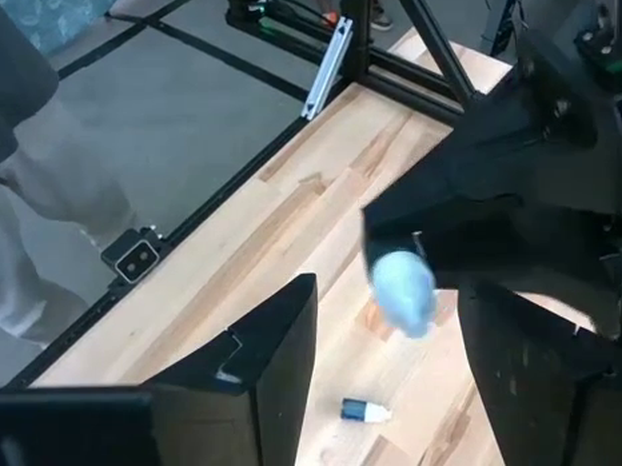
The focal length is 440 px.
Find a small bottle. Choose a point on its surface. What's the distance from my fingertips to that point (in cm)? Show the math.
Where the fingertips would meet: at (396, 296), depth ≈ 10.9 cm
Small bottle: at (362, 411), depth ≈ 42.0 cm
Ahead = object depth - fingertip depth = 42.0 - 10.9 = 31.1 cm
Right of the fingertips ≈ -0.3 cm
Down from the fingertips ≈ 16.5 cm
Straight-line distance = √(ahead² + right² + down²) = √(31.1² + (-0.3)² + 16.5²) = 35.2 cm
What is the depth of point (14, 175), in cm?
73.3
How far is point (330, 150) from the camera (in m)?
0.625
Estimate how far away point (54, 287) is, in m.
0.978
